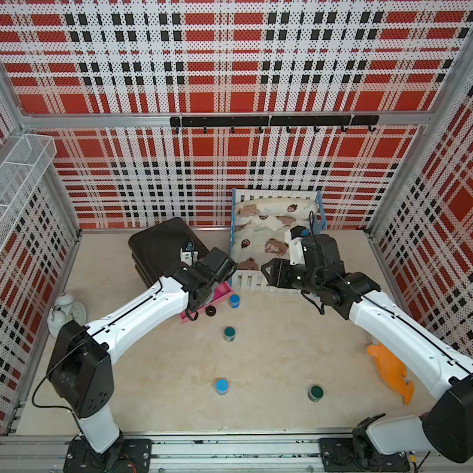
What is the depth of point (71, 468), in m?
0.731
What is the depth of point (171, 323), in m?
0.980
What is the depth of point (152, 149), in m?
1.021
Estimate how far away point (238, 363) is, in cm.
89.5
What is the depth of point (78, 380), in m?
0.451
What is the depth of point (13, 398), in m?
0.888
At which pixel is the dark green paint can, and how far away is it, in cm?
(315, 394), 81.6 cm
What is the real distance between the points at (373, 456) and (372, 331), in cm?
31.8
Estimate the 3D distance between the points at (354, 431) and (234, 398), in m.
0.298
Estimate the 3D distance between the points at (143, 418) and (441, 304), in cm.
89.8
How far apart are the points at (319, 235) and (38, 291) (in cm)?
89.5
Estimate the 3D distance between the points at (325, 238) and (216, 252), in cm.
22.1
